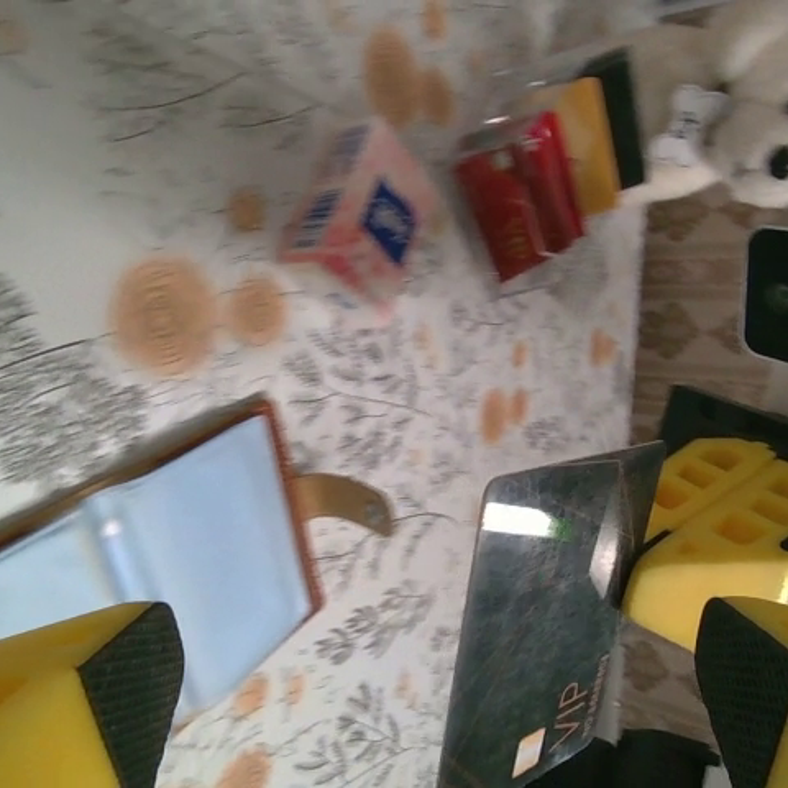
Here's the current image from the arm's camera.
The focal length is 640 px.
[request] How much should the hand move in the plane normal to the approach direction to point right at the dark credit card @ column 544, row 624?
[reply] right: 2.3 cm / down: 3.0 cm
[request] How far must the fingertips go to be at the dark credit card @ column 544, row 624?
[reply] approx. 4.8 cm
